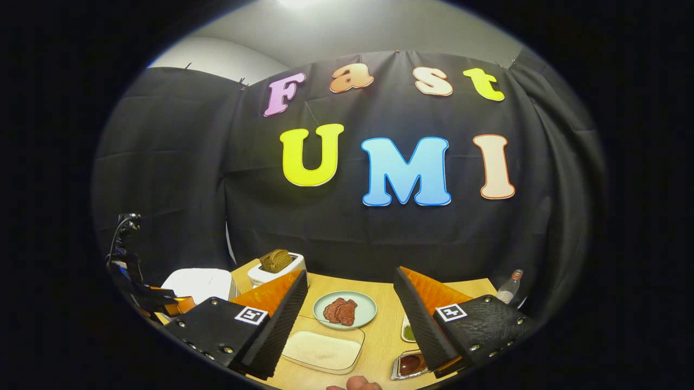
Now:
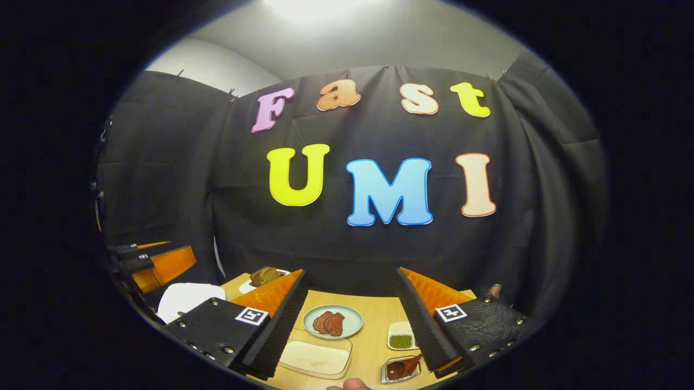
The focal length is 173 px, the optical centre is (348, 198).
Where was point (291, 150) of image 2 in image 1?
[305, 131]
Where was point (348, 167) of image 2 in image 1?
[363, 145]
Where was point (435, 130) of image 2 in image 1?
[451, 111]
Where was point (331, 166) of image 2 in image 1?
[346, 145]
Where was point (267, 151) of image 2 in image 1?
[279, 133]
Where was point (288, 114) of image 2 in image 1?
[300, 97]
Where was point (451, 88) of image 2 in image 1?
[464, 72]
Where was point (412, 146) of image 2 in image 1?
[428, 126]
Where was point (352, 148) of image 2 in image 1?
[366, 127]
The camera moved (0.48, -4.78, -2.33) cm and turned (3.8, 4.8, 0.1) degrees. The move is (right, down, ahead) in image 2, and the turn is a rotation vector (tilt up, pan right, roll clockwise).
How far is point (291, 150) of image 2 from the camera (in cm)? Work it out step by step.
Match in image 1: (305, 131)
Lens distortion: too large to triangulate
Depth ~ 77.5 cm
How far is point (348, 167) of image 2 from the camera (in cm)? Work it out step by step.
Match in image 1: (363, 145)
Lens distortion: too large to triangulate
Depth ~ 72.2 cm
